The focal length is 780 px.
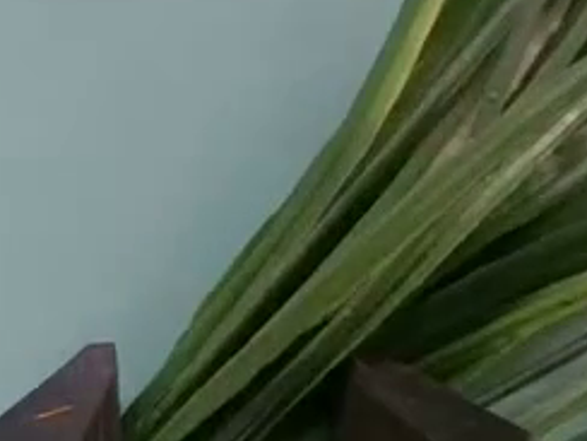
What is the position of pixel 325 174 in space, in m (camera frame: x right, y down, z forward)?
(0.004, -0.006, 0.111)

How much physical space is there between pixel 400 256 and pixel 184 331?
0.110 feet

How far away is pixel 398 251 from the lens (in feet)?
0.350

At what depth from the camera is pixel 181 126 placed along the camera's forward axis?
114 mm

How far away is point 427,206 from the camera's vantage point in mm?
107

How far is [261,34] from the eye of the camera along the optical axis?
0.373 ft

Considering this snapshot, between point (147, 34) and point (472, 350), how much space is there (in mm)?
64

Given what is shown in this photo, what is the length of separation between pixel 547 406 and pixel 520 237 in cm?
2.3

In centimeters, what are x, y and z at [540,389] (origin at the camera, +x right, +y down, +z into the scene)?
(3.3, 2.3, 11.1)

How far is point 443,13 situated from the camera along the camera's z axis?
4.36 inches

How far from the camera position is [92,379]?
87mm

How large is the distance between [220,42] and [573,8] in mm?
46

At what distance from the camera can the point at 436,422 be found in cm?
8.2

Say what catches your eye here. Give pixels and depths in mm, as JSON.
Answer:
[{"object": "orange-yellow spray", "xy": [516, 172], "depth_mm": 106}]

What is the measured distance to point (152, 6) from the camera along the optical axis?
0.373 ft
